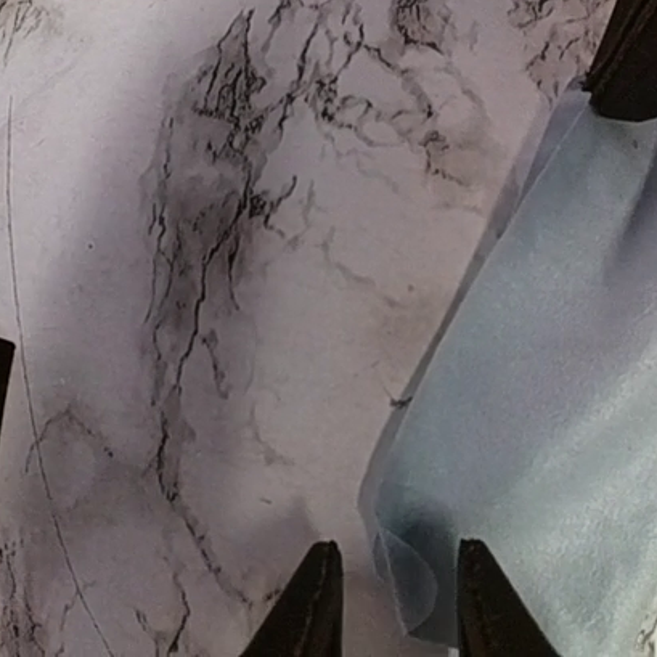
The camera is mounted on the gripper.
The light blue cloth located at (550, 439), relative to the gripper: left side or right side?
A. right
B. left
A

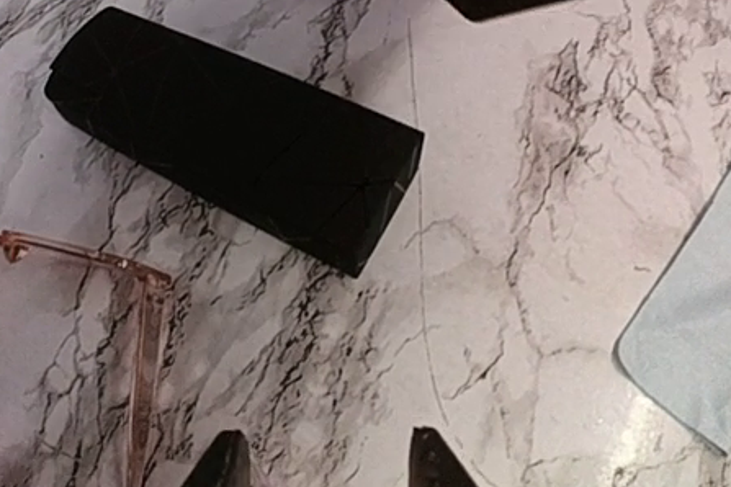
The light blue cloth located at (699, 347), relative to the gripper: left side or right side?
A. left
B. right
B

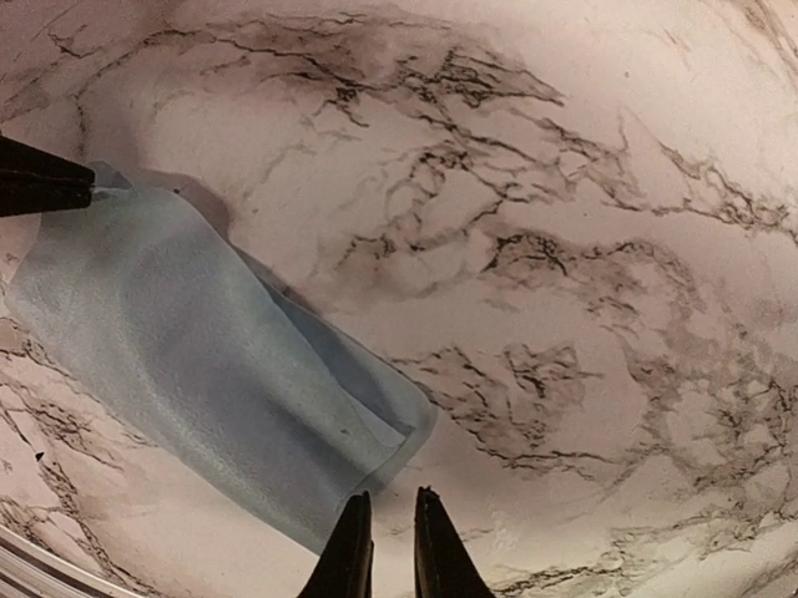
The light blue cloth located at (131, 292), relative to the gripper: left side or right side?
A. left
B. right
A

